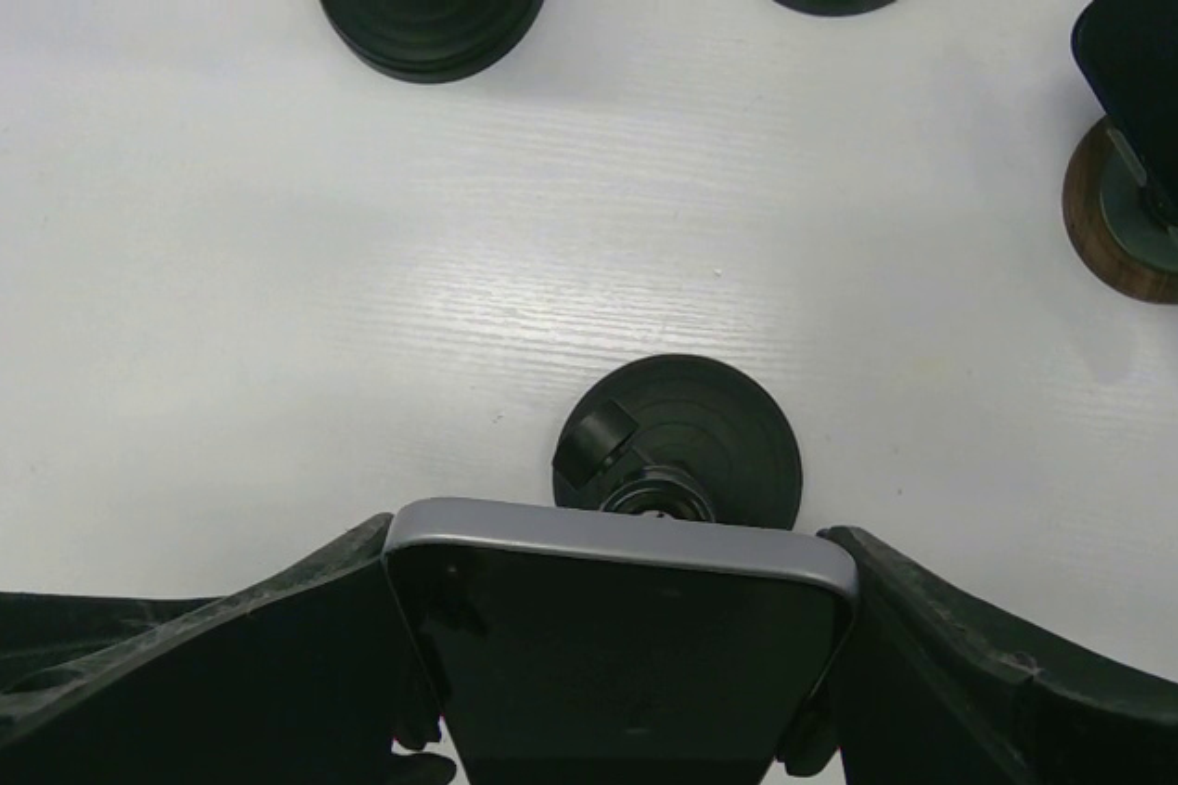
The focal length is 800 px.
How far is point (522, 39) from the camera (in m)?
0.377
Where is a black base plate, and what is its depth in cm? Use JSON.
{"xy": [717, 435], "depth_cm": 35.6}
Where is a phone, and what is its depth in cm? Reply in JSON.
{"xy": [629, 639], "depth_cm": 12.2}
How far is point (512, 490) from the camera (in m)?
0.380
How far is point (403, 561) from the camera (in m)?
0.114
